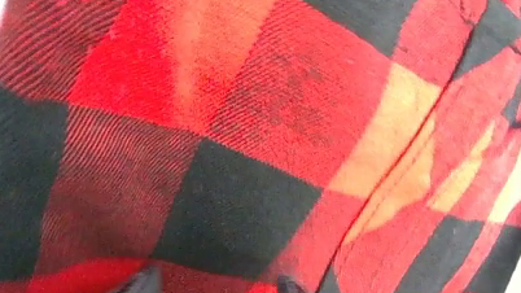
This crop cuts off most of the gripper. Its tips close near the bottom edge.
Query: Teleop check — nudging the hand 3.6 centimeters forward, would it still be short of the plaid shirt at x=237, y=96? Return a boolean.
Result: false
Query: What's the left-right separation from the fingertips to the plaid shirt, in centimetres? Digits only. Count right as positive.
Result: 0.7
